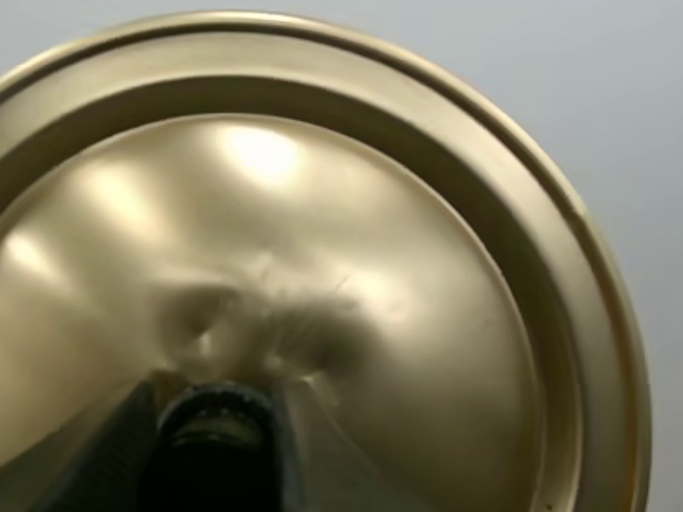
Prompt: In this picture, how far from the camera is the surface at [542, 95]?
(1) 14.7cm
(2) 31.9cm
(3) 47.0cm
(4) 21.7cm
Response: (3) 47.0cm

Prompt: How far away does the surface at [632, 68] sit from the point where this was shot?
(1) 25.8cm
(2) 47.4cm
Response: (2) 47.4cm

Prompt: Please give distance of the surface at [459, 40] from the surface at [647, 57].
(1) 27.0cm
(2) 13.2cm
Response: (2) 13.2cm

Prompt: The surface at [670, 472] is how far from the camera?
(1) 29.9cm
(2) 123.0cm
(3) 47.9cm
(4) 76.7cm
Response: (3) 47.9cm

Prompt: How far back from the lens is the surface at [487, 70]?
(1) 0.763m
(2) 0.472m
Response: (2) 0.472m

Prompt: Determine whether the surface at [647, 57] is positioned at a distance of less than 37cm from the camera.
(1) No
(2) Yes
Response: (1) No

